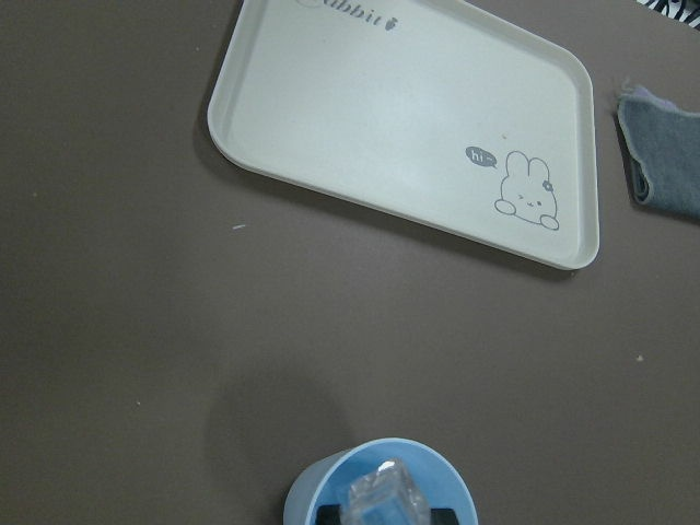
What depth does the camera see the surface at (567, 160) at? Answer: The surface at (567, 160) sits about 0.432 m away.
For this image, is the surface at (411, 106) less than 0.5 m away from the camera? True or false? Answer: true
Which one is more distant from the lens: the surface at (12, 417) or the surface at (540, 189)? Answer: That would be the surface at (540, 189).
